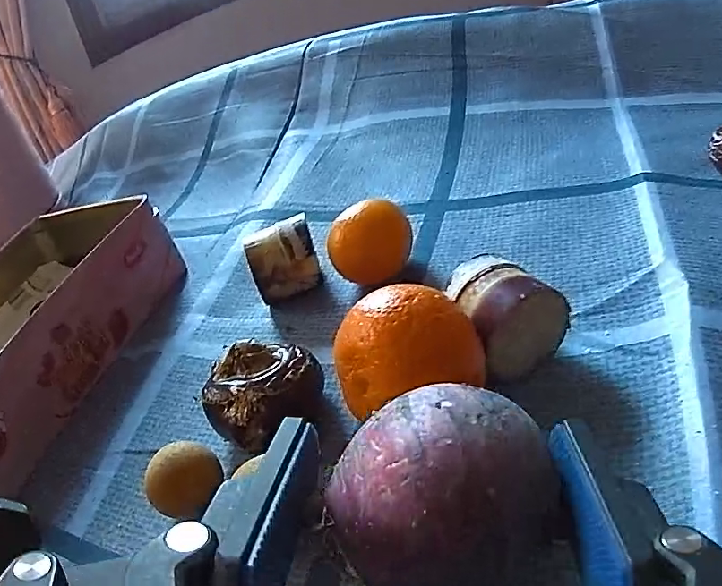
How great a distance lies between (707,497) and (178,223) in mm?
346

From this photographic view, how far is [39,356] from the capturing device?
0.221 m

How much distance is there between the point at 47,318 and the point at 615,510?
9.42 inches

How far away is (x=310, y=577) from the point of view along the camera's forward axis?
5.51 inches

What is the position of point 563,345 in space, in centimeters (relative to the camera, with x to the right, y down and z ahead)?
(6.8, 1.8, 17.6)

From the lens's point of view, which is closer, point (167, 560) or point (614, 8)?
point (167, 560)

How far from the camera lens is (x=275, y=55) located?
1.467ft

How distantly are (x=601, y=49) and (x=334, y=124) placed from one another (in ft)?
0.641

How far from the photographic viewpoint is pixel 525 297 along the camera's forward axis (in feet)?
0.526

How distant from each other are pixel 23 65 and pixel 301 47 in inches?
32.46

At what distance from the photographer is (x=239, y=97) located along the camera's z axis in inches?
17.39

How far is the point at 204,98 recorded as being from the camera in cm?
46.1

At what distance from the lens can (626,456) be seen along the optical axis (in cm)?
13.6

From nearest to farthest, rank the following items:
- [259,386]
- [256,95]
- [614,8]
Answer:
[259,386] → [614,8] → [256,95]

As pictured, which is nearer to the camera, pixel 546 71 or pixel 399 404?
pixel 399 404

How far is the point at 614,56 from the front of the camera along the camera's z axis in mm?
316

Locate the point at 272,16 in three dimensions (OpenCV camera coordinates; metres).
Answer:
(-0.254, -0.736, 1.333)

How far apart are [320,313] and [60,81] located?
1.140 meters

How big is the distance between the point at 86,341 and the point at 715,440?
10.24 inches

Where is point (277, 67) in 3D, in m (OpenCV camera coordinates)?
(-0.075, -0.190, 0.437)

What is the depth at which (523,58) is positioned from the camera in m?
0.344

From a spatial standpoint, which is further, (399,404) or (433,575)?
(399,404)

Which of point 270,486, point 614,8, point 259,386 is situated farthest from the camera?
point 614,8
